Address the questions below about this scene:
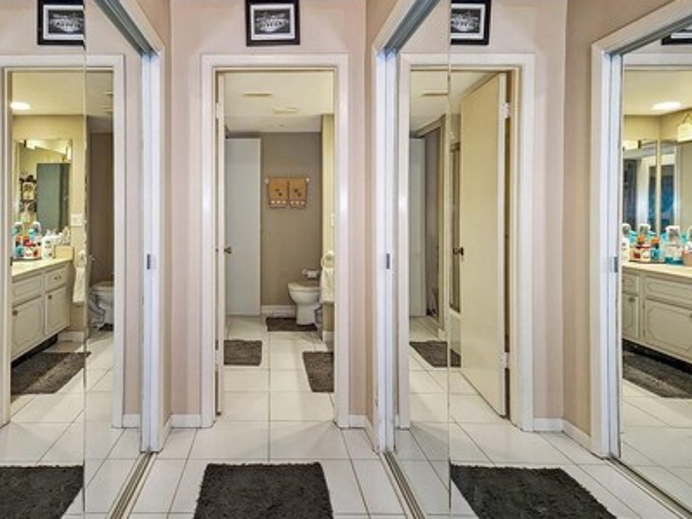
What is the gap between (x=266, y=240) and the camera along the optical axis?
6437 mm

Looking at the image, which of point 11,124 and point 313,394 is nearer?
point 11,124

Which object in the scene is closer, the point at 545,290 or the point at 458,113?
the point at 545,290

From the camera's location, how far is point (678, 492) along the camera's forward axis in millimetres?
754

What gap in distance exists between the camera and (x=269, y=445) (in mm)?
2664

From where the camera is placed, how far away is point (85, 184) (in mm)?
1607

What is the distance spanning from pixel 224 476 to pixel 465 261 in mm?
1530

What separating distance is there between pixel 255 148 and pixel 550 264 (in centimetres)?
555

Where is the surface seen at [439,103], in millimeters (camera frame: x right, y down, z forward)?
(330, -582, 1867)

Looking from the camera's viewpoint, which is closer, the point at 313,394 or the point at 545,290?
the point at 545,290

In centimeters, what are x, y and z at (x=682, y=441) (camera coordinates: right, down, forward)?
(44, 24, 75)

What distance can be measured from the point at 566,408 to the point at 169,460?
2.01m

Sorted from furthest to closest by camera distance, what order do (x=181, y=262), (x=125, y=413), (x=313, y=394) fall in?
(x=313, y=394)
(x=181, y=262)
(x=125, y=413)

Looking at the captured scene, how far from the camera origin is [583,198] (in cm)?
97

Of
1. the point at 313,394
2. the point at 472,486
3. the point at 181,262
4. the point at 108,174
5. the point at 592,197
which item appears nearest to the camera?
the point at 592,197

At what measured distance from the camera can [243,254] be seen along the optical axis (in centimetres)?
622

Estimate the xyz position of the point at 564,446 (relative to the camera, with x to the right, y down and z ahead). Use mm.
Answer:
(427, 375, 1087)

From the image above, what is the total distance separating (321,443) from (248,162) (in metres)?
4.31

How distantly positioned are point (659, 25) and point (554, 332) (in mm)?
625

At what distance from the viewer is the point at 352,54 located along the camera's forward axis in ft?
9.25

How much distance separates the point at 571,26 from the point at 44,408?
1556mm

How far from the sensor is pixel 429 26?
1990mm

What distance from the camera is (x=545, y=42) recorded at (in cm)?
109
